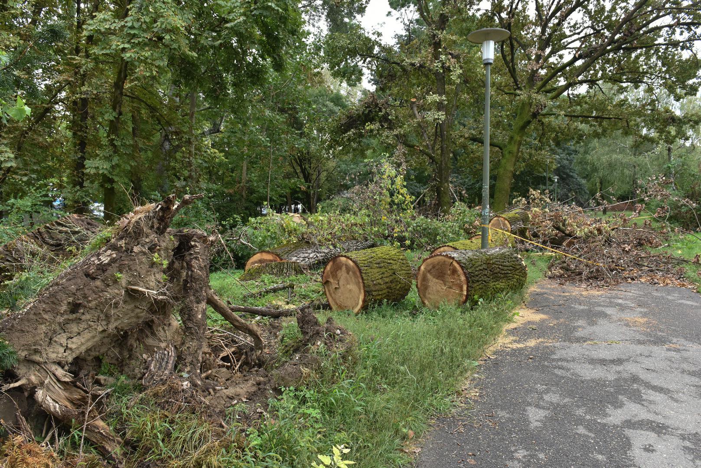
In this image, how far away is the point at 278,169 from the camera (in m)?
20.8

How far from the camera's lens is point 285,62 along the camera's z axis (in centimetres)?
1328

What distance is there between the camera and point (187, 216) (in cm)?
1092

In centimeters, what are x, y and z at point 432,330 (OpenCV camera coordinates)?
(97, 115, 485)

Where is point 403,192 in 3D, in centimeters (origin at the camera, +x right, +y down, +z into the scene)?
(140, -110, 1082)

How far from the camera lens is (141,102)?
12.5m

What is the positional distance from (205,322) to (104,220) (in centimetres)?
484

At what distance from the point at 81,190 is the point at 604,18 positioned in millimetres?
21040

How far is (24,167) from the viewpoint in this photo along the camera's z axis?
9836mm

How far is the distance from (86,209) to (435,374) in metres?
10.4

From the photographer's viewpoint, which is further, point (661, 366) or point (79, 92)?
point (79, 92)

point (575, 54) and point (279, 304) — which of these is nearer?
point (279, 304)

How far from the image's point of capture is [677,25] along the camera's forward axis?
15.9 m

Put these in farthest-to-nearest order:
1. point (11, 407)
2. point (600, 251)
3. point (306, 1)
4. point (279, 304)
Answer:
1. point (306, 1)
2. point (600, 251)
3. point (279, 304)
4. point (11, 407)

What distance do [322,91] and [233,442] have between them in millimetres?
26324

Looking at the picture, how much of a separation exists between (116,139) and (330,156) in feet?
44.4

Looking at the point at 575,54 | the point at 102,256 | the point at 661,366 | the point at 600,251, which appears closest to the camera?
the point at 102,256

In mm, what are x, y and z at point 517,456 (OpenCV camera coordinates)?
(1176, 1568, 2873)

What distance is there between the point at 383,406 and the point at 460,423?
0.64 metres

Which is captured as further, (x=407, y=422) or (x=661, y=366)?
(x=661, y=366)

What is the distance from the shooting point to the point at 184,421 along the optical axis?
8.52ft

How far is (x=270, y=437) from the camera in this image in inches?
104

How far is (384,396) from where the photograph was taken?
3.33 meters
